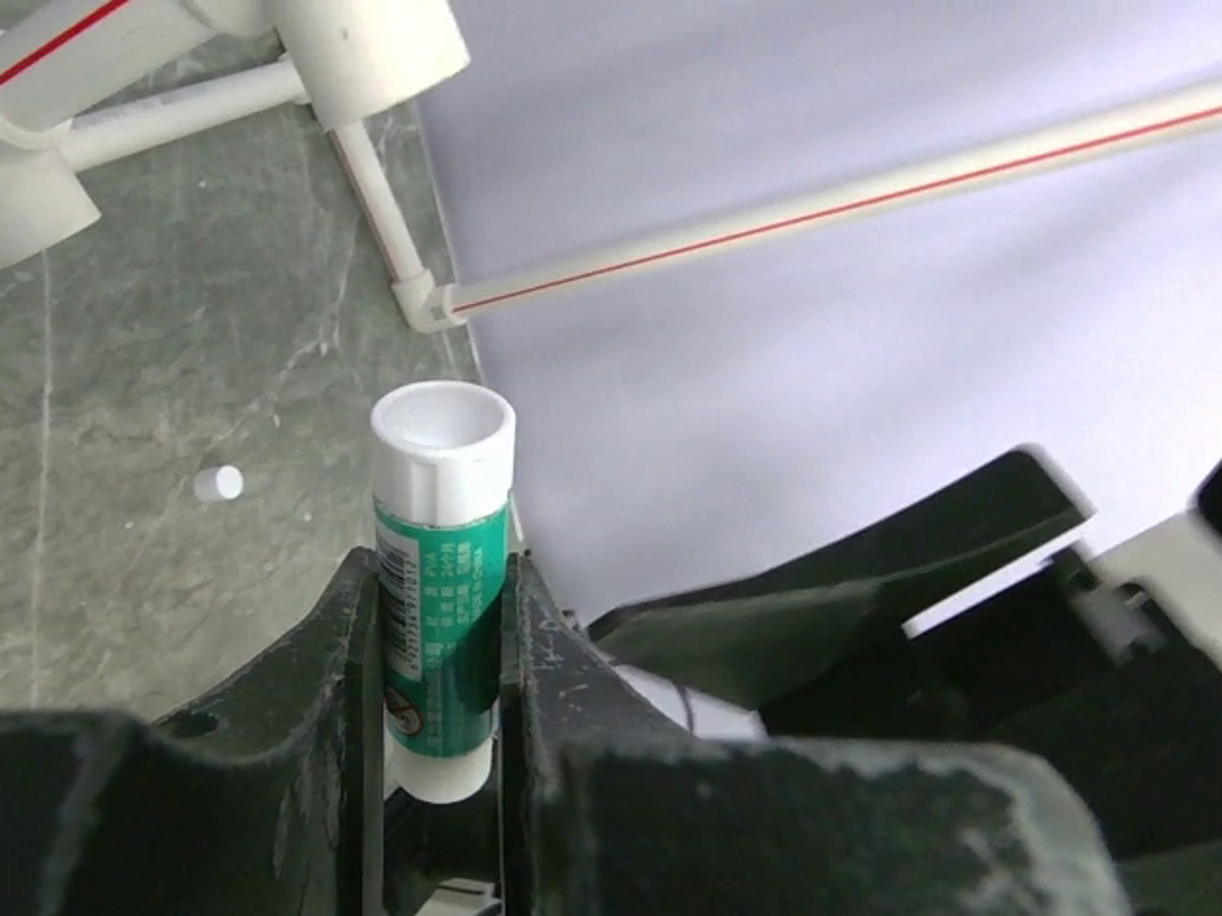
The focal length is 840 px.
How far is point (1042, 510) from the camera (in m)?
0.198
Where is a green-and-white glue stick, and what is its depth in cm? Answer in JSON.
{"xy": [442, 425], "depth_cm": 10.9}
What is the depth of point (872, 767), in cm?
3.3
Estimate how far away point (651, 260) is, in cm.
56.3
